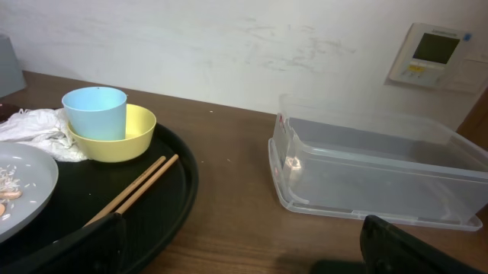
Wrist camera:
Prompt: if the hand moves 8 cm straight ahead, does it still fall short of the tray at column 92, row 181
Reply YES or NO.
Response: YES

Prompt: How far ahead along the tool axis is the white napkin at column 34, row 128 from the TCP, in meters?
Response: 0.240 m

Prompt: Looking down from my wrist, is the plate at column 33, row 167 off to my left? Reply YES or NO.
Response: YES

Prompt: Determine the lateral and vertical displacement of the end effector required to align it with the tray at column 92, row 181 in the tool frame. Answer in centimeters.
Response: 19.7 cm to the left; 11.7 cm down

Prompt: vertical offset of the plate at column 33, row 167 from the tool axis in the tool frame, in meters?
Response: 0.097 m down

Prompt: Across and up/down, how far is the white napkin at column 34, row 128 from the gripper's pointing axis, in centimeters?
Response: 29.0 cm to the left; 6.0 cm down

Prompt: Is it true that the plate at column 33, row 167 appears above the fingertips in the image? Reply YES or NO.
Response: YES

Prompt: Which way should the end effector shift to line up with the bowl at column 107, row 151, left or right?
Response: Left

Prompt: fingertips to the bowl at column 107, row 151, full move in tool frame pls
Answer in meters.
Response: 0.185 m to the left; 0.088 m down; 0.225 m forward

